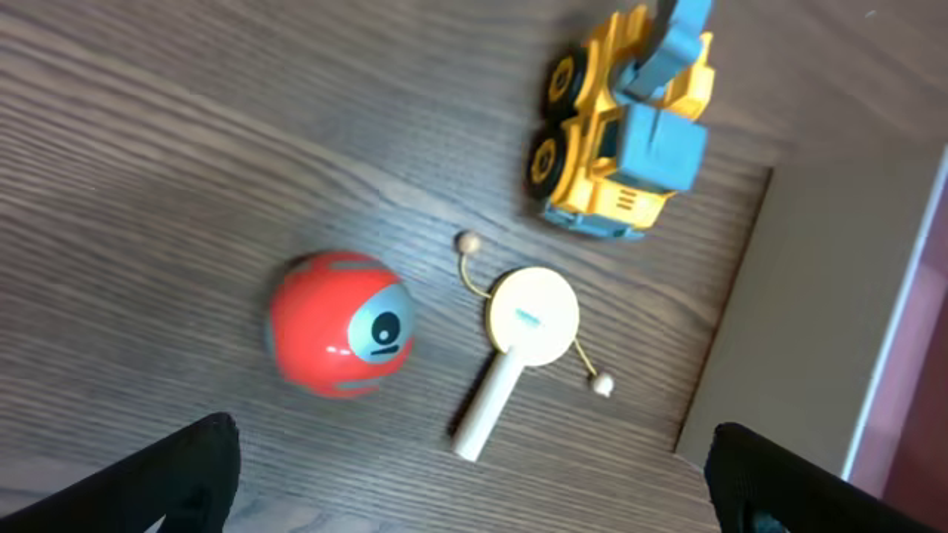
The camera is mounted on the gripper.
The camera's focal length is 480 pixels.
Q: Planning a pinch grasp: is the red ball narrower than the 30 millimetres finger gap? Reply YES or NO.
A: NO
Q: Guess how far the red ball is from the lens. (Unit: mm) Roughly is fine.
A: 173
